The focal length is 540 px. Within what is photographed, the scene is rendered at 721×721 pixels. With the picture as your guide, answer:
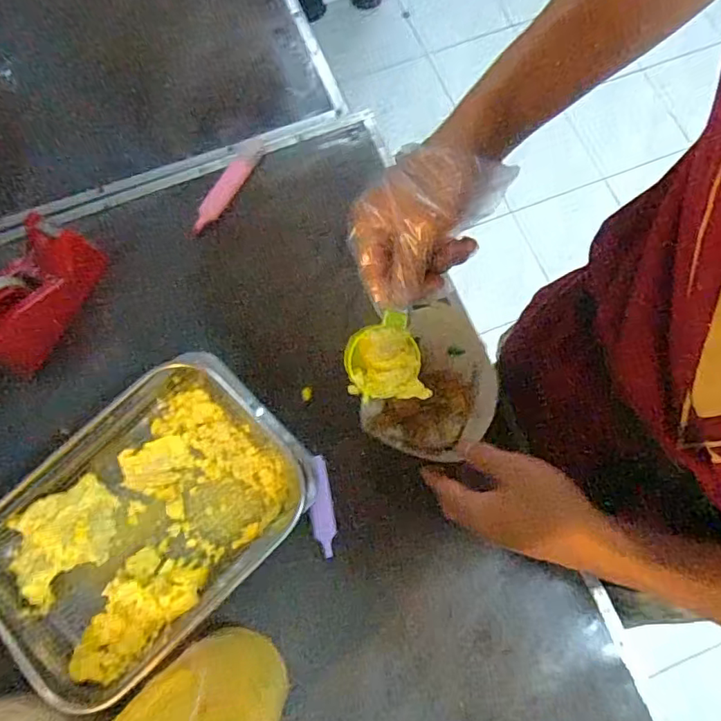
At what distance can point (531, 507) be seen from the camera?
39.0cm

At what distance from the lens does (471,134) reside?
0.356m

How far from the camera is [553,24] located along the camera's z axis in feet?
1.192

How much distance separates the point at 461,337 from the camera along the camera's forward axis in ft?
1.801

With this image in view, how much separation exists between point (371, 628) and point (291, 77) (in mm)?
679

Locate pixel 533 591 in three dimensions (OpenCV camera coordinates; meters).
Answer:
(0.175, 0.235, 0.546)

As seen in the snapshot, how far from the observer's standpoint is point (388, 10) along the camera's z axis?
6.120 ft

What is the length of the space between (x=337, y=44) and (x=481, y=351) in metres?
1.715

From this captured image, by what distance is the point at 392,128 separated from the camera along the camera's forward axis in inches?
78.16

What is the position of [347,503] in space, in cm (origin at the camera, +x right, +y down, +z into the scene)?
(-1.4, 15.0, 55.8)

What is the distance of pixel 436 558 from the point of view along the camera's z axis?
0.554 m

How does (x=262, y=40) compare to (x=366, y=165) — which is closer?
(x=366, y=165)

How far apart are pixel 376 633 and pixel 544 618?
0.170m

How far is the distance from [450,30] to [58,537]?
6.753 feet

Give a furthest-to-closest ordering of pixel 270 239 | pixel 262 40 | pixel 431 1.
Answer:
pixel 431 1 → pixel 262 40 → pixel 270 239

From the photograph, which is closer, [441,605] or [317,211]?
[441,605]

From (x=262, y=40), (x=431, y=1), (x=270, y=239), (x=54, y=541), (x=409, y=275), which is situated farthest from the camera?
(x=431, y=1)

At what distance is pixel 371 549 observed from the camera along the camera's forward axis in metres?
0.549

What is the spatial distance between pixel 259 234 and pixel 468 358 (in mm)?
280

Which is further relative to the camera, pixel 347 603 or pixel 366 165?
pixel 366 165

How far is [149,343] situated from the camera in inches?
22.97

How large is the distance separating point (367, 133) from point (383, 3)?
1.493 m

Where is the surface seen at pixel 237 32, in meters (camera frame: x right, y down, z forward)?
(-0.167, -0.443, 0.739)
